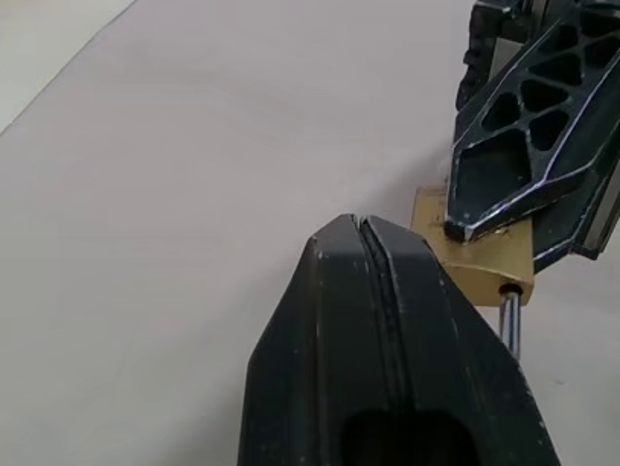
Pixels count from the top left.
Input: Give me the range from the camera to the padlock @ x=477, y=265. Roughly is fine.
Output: 0.10 m
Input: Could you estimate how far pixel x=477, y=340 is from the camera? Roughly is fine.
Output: 0.07 m
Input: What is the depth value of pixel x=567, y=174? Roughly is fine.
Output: 0.11 m
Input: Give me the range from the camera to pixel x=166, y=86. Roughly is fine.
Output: 0.33 m
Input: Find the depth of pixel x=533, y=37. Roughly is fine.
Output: 0.13 m
